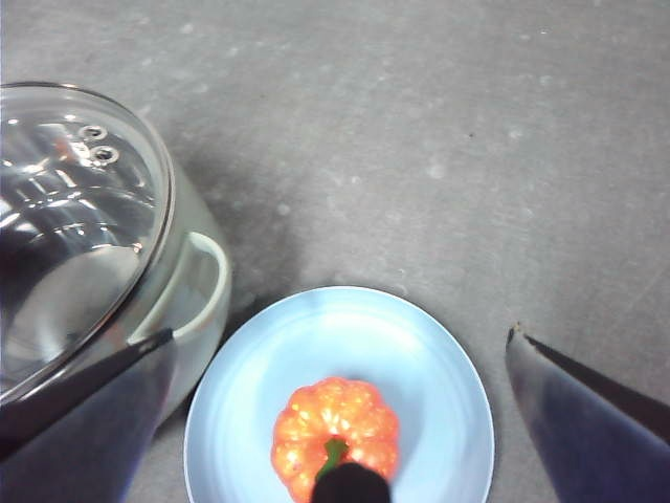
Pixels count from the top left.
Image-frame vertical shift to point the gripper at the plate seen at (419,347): Down.
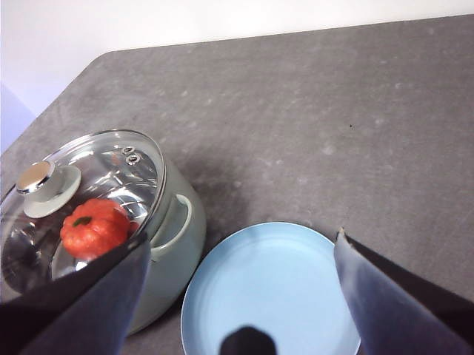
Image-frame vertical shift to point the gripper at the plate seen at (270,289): Down.
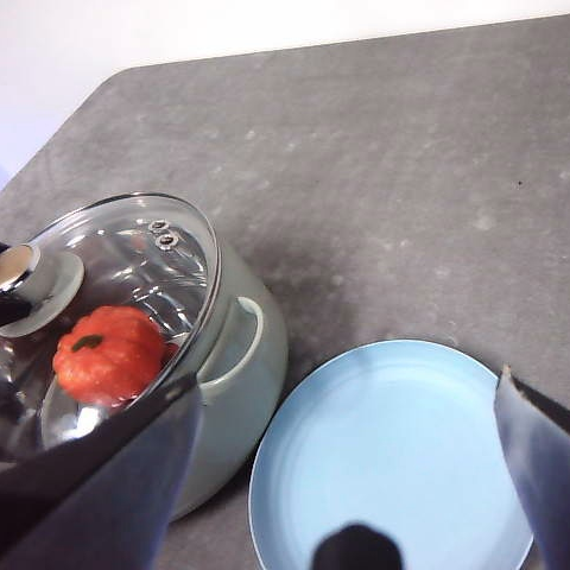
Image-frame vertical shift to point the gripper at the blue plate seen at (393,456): Down.
